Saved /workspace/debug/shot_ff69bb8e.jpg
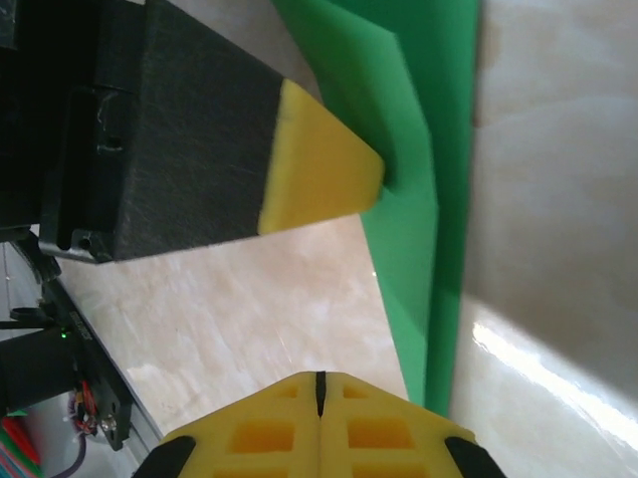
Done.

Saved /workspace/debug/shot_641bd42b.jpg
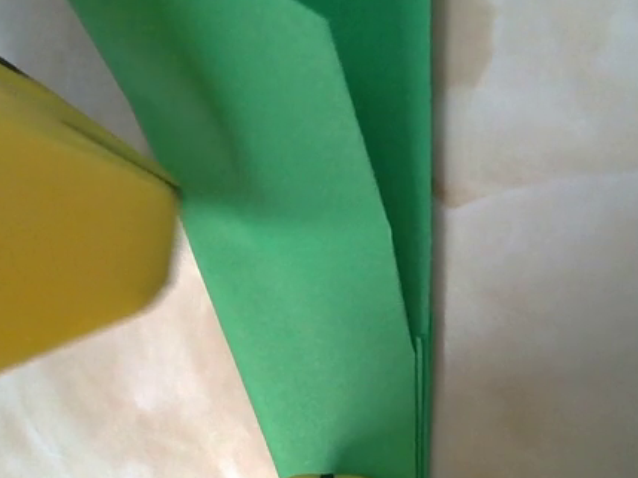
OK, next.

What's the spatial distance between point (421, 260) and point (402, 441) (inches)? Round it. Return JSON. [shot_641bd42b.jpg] {"result_in": 1}
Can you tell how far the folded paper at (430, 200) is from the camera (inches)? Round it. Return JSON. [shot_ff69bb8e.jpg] {"result_in": 4}
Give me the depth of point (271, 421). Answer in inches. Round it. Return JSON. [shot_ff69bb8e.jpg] {"result_in": 3}
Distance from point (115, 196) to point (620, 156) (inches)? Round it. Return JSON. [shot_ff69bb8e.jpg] {"result_in": 5}
